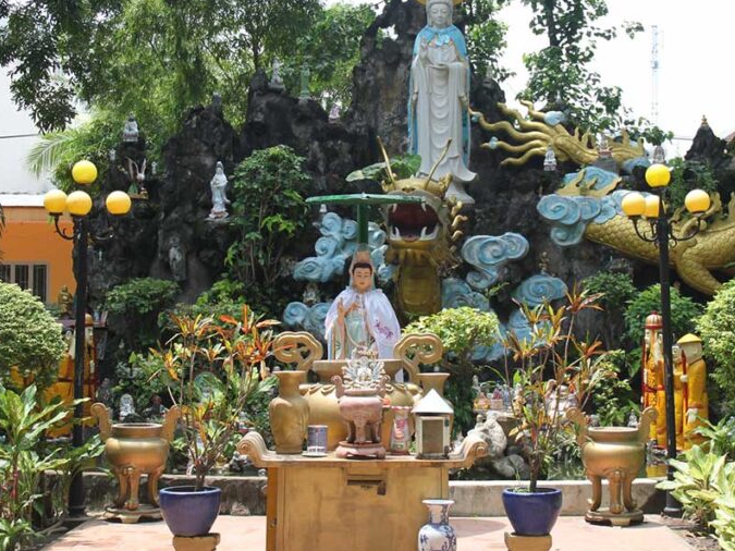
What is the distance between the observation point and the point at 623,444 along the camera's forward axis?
32.2ft

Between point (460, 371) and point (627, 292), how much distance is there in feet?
11.9

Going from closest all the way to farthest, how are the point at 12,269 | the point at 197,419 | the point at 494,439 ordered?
the point at 197,419 < the point at 494,439 < the point at 12,269

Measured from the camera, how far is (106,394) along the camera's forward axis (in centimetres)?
1656

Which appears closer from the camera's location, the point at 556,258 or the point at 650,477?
the point at 650,477

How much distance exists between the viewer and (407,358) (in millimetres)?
8895

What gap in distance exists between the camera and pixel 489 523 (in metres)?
10.2

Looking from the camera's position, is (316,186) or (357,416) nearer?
(357,416)

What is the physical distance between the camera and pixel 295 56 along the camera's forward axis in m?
25.3

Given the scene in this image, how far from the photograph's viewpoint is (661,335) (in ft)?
41.2

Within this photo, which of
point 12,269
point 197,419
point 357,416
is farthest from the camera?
point 12,269

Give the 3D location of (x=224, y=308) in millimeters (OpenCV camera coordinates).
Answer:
(-1957, 454, 16053)

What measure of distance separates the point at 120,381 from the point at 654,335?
7.72 m

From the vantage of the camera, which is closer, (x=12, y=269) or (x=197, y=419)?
(x=197, y=419)

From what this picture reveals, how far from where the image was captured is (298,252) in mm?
18117

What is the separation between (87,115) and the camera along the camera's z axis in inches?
1219

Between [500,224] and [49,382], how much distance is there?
351 inches

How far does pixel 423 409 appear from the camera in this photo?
7.72m

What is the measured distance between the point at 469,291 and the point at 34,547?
888 cm

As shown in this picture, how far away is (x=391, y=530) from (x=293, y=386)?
123 cm

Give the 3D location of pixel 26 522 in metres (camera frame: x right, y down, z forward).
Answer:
(-2.62, 1.90, 9.08)

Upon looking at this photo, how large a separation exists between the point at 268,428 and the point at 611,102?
13.5m

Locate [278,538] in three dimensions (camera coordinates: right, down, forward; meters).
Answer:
(-0.59, 1.73, 7.71)
